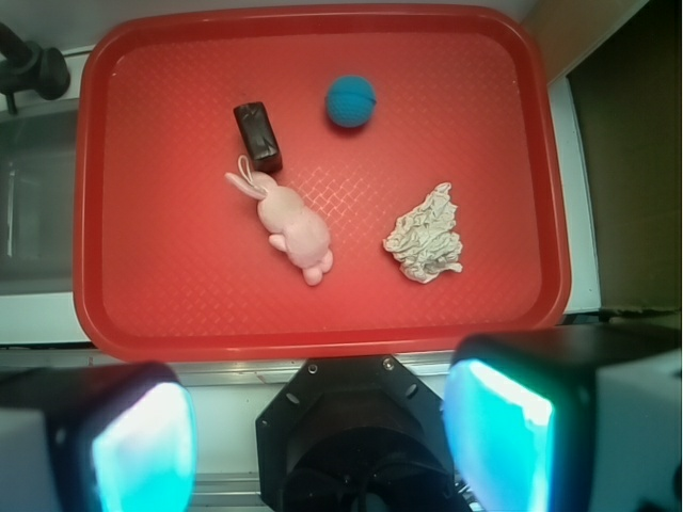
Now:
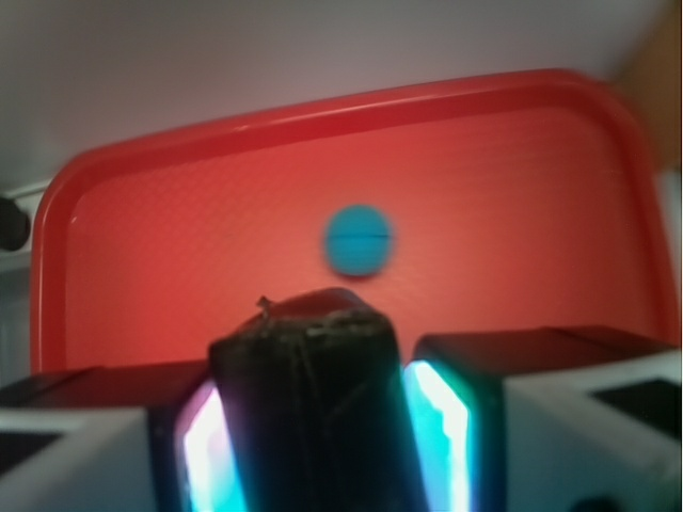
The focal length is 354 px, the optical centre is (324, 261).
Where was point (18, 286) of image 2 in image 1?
[57, 127]
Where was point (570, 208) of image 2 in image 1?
[486, 102]
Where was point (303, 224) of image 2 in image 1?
[300, 92]
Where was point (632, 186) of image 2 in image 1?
[529, 91]
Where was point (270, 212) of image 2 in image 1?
[276, 81]
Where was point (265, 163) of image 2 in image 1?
[274, 46]
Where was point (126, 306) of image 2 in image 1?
[158, 141]
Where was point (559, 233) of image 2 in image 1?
[476, 117]
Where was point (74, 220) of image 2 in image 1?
[114, 75]
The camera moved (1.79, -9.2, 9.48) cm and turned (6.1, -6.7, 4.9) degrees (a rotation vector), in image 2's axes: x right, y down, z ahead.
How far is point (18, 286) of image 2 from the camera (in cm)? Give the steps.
Same point in image 1: (57, 127)
Lens distortion: too large to triangulate
Estimated depth ≈ 25.9 cm
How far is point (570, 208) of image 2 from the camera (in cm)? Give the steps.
Same point in image 1: (486, 102)
Lens distortion: too large to triangulate
Estimated depth ≈ 21.2 cm
